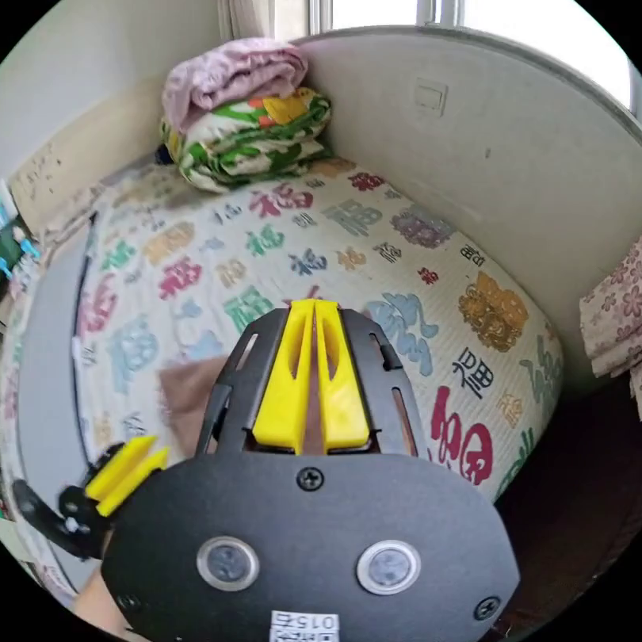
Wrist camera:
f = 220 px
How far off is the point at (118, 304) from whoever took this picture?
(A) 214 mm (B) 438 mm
B
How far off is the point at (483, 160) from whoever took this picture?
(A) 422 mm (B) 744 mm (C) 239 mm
A
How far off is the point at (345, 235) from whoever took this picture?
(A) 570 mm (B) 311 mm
A
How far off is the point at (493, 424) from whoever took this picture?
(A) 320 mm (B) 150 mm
A
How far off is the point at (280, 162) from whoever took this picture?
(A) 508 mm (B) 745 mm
B
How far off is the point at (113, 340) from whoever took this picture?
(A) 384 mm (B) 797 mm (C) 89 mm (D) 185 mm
A
